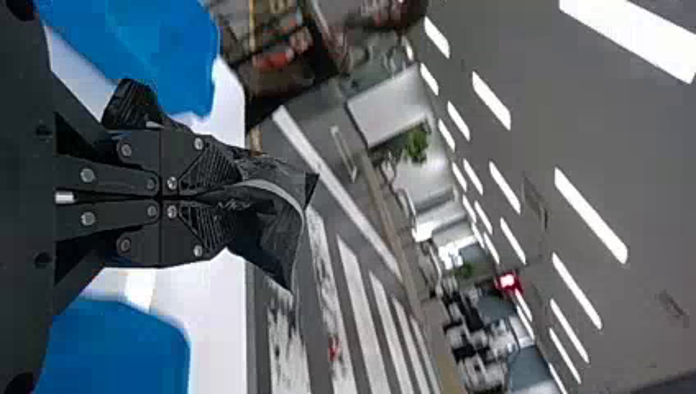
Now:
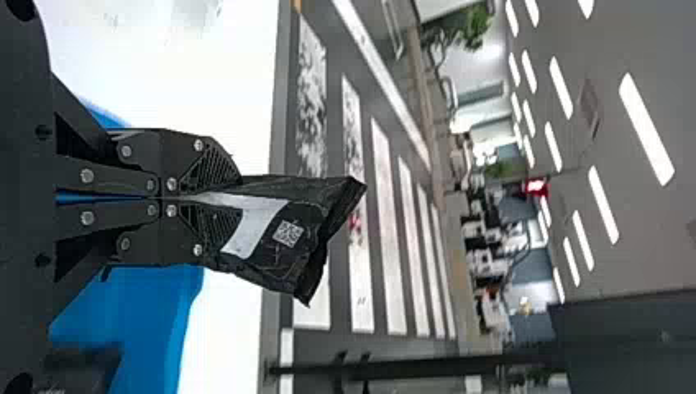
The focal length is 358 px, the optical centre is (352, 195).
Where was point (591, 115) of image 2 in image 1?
[538, 207]
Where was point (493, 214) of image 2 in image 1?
[473, 316]
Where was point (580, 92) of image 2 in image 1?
[522, 189]
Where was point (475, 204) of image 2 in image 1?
[453, 308]
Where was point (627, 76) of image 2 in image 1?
[557, 170]
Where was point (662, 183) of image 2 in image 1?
[621, 260]
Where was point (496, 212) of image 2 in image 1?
[476, 314]
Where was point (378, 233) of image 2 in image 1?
[360, 355]
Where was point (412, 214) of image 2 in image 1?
[393, 329]
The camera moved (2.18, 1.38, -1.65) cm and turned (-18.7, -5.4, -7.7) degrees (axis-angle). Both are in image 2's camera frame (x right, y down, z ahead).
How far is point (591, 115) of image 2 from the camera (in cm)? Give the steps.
Match in image 1: (538, 207)
Lens distortion: small
Corrected for the turn = (538, 207) rotated by (18.7, 5.4, 7.7) degrees = (595, 115)
Parallax in x = 595 - 591 = 4 px, too small to triangulate
Estimated depth ≈ 457.3 cm
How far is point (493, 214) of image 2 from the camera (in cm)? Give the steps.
Match in image 1: (473, 316)
Lens distortion: small
Corrected for the turn = (473, 316) rotated by (18.7, 5.4, 7.7) degrees = (494, 214)
Parallax in x = 494 - 493 = 1 px, too small to triangulate
Estimated depth ≈ 709.1 cm
